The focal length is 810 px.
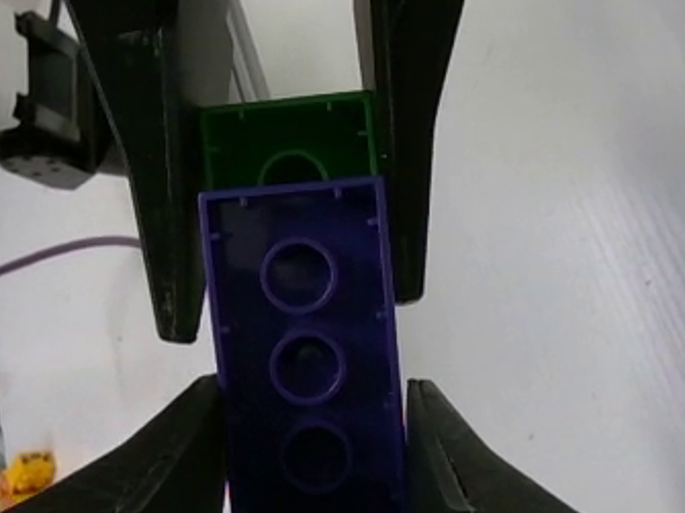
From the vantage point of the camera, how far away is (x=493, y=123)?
349 mm

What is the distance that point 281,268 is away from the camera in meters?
0.139

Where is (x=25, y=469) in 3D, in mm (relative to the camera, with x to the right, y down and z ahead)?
(-282, 189, 705)

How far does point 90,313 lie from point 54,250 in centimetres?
10.0

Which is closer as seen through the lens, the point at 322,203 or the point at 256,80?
the point at 322,203

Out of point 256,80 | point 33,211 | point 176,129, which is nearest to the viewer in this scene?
point 176,129

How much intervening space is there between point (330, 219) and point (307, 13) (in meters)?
0.350

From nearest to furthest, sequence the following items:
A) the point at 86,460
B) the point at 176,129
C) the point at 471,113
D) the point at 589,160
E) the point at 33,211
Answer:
the point at 176,129 < the point at 589,160 < the point at 471,113 < the point at 86,460 < the point at 33,211

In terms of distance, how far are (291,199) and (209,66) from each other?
0.036 m

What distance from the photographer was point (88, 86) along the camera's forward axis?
470 millimetres

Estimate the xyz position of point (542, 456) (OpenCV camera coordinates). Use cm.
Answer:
(8.0, 8.0, 31.8)

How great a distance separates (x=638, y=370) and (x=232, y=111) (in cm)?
20.2

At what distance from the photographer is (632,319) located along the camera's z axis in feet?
0.958

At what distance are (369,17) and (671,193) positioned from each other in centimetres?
18.9

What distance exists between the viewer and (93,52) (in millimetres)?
124

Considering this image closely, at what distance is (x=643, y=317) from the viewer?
288 mm

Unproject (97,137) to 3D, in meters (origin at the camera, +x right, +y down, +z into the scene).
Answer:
(-0.144, -0.069, 0.475)

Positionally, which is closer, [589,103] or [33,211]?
[589,103]

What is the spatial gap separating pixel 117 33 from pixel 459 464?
0.080m

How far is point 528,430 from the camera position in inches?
12.76

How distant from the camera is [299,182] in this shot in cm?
15.0

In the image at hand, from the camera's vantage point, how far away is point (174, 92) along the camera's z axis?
0.130 meters

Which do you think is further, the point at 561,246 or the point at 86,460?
the point at 86,460
